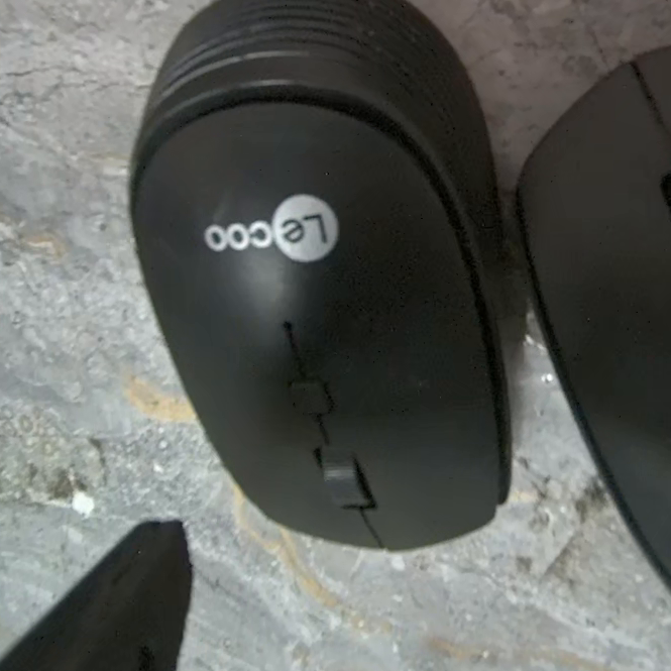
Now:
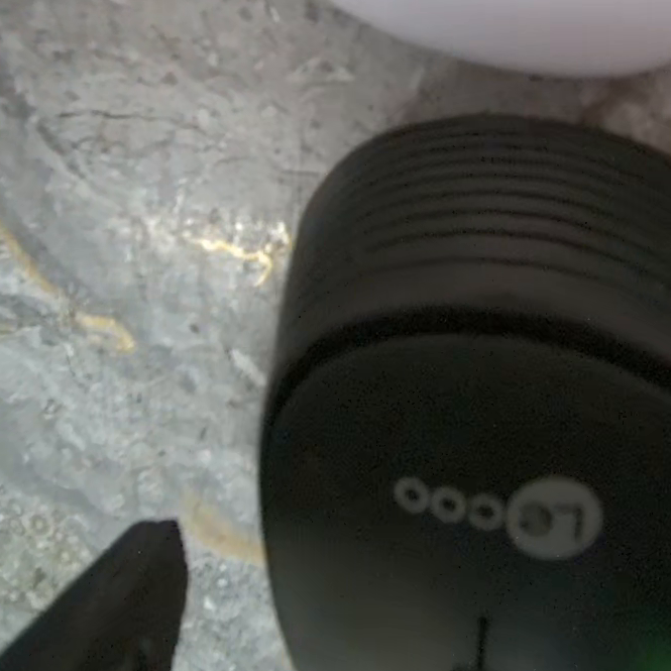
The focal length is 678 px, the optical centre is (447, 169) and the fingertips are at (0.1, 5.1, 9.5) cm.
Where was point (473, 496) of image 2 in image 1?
[250, 225]
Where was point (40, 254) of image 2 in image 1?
out of view
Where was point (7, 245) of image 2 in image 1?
out of view
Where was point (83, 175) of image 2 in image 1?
[9, 123]
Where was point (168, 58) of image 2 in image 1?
[48, 22]
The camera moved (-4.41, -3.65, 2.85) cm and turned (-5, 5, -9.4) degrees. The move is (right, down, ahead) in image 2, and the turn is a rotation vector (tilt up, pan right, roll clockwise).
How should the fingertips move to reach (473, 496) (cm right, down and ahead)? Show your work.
In image 1: (250, 225)
Lens distortion: small
Corrected for the turn = (250, 225) rotated by (5, -5, 9.4) degrees = (183, 128)
Parallax in y = 128 - 496 = -368 px
Pixels from centre = 128 - 169 = -41 px
Depth = (focal length * move down - pixels from centre * move ahead) / parallax = (678 * (-3.65) - (-41) * 2.85) / (-368) = (-2474.7 - (-116.85)) / (-368) = -2357.85 / (-368) = 6.4 cm
Right of the camera ~ 0.3 cm
Down from the camera ~ 2.9 cm
From the fingertips = (right, down, depth) - fingertips = (0.3, 2.9, 6.4) - (0.1, 5.1, 9.5) = (0.2, -2.2, -3.1) cm
If I closed now, would that point be between the fingertips? no
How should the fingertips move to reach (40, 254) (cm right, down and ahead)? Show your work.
In image 1: out of view, so can't triangulate
Estimated depth ~ 10.6 cm
Right of the camera = (x - centre x) * depth / focal length = (40 - 447) * 10.6 / 678 = -6.4 cm
Down from the camera = (y - centre y) * depth / focal length = (254 - 169) * 10.6 / 678 = 1.3 cm
From the fingertips = (right, down, depth) - fingertips = (-6.4, 1.3, 10.6) - (0.1, 5.1, 9.5) = (-6.5, -3.8, 1.1) cm
If I closed now, would that point be between the fingertips? no
